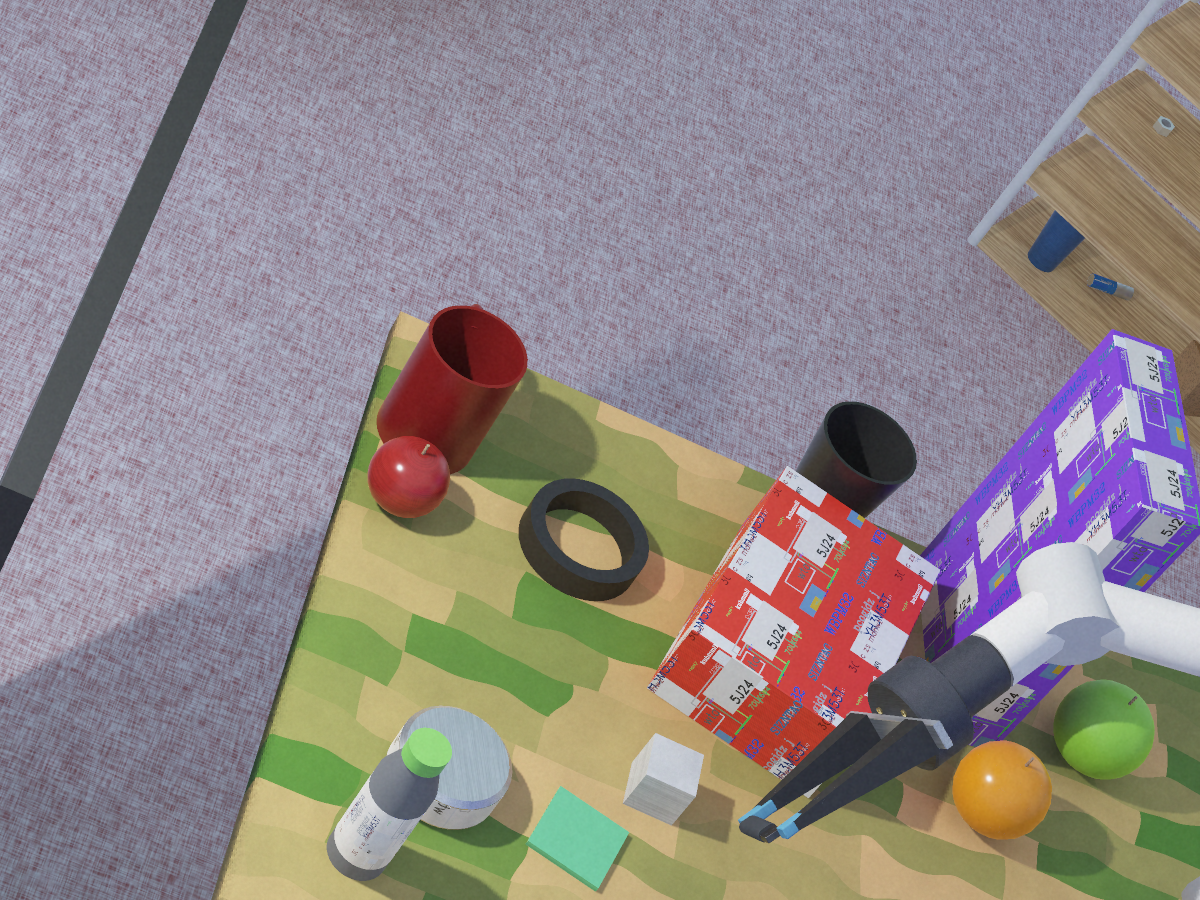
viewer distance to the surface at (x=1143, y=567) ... 2.00 m.
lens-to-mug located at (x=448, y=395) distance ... 2.03 m.
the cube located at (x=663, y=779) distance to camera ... 1.95 m.
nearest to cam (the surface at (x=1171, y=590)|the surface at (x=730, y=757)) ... The surface at (x=730, y=757).
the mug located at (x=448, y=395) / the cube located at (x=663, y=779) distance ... 0.33 m.
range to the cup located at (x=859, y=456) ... 2.23 m.
